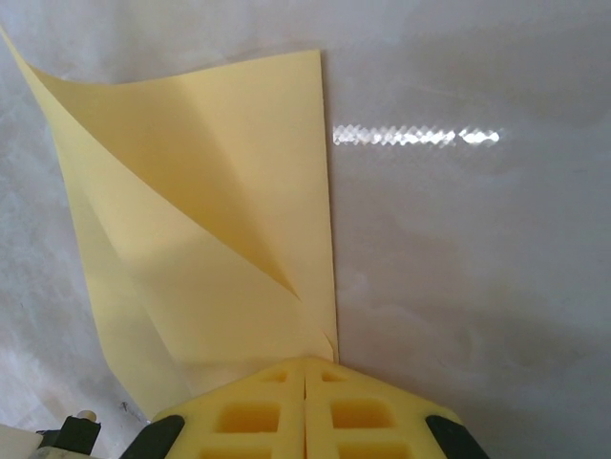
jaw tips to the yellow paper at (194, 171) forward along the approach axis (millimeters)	19
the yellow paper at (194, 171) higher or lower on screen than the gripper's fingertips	higher
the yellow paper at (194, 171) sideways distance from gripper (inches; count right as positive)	-1.1
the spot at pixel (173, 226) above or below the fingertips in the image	above
